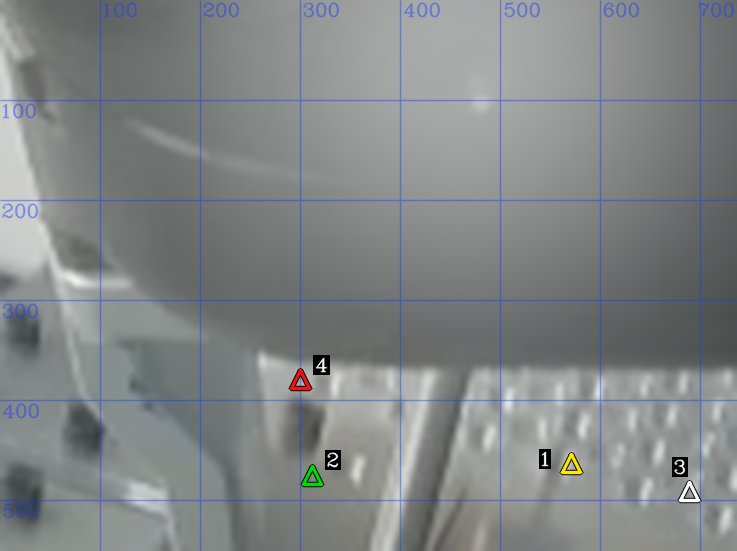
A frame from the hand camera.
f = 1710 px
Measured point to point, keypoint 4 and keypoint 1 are 0.069 m apart.
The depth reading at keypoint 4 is 0.419 m.
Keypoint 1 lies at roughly 0.410 m from the camera.
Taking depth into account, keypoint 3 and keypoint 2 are 0.097 m apart.
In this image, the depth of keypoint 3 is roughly 0.410 m.
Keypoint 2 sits 0.377 m from the camera.
